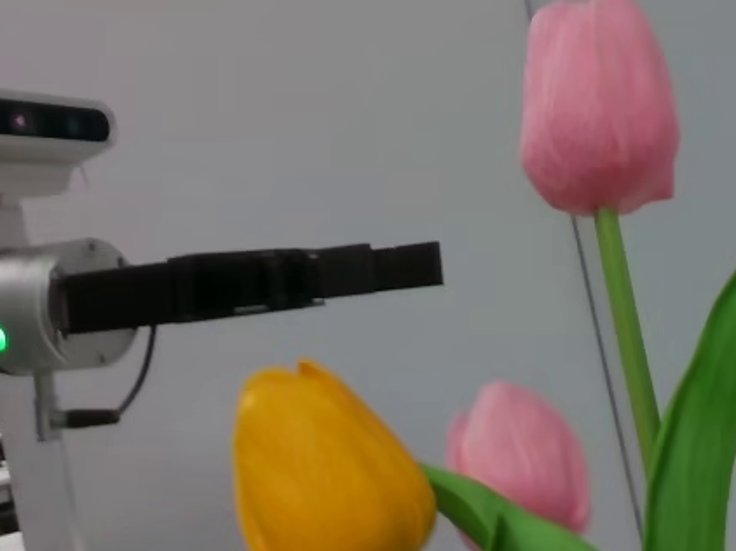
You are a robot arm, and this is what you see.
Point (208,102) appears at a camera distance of 69.3 cm.
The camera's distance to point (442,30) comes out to 73.9 cm.
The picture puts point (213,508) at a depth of 68.7 cm.
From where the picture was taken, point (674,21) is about 65.5 cm away.
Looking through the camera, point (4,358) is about 48.0 cm away.
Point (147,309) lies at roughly 42.8 cm from the camera.
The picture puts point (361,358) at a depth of 72.1 cm.
